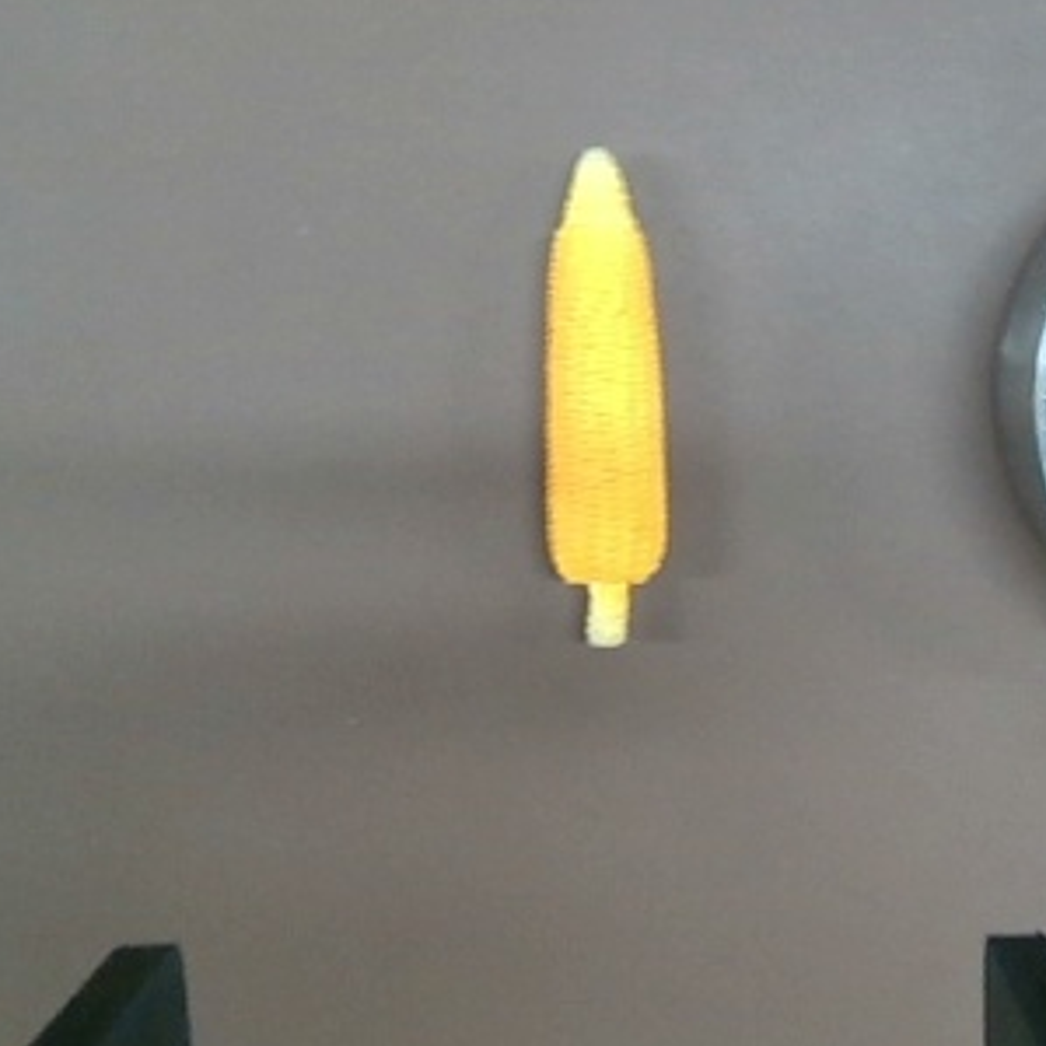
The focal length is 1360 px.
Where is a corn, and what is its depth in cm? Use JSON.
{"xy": [606, 358], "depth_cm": 54.4}
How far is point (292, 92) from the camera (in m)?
0.579
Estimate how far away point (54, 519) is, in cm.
60.5
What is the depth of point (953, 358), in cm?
58.7
